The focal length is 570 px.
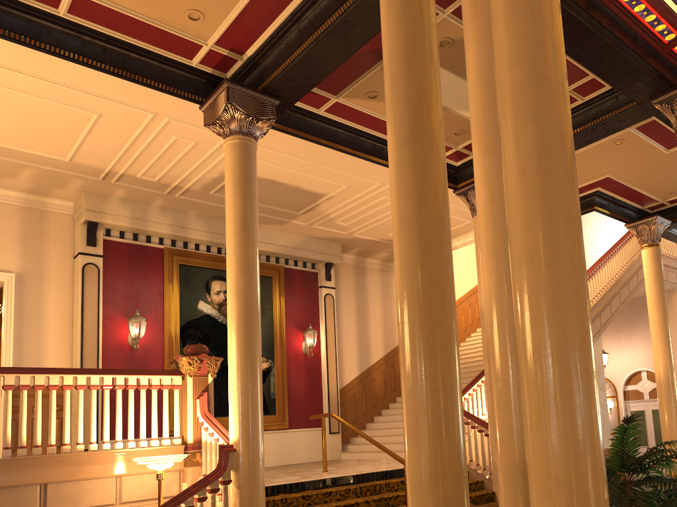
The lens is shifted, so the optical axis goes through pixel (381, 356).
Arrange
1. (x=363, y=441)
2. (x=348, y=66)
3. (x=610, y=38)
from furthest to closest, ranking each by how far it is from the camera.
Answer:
(x=363, y=441) > (x=348, y=66) > (x=610, y=38)

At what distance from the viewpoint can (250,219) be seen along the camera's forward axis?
618 centimetres

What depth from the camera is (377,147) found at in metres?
8.17

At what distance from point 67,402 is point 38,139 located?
4084 millimetres

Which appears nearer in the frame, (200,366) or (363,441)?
(200,366)

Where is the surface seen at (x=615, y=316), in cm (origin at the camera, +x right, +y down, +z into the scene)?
(577, -98, 1435)

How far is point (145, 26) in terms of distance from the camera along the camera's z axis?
5.63 m

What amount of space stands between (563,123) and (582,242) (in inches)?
22.8

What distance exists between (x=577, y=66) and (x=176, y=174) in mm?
6011

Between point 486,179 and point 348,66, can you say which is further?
point 348,66

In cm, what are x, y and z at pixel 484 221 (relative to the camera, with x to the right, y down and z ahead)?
(68, -92, 394)

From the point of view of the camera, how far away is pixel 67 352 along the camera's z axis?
953 centimetres

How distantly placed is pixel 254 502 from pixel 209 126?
13.6 feet

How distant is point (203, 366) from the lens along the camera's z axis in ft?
22.8

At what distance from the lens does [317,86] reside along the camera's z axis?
6.79m

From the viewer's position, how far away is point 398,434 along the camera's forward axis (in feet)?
40.3

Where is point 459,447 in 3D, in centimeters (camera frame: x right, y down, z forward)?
(42, 51, 317)

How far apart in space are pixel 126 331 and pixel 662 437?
397 inches

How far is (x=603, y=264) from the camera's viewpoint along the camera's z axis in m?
14.2

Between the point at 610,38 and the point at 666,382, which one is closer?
the point at 610,38

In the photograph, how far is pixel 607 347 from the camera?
1880 centimetres

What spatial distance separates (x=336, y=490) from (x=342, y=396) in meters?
5.78

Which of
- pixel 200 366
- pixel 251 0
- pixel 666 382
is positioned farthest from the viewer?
pixel 666 382
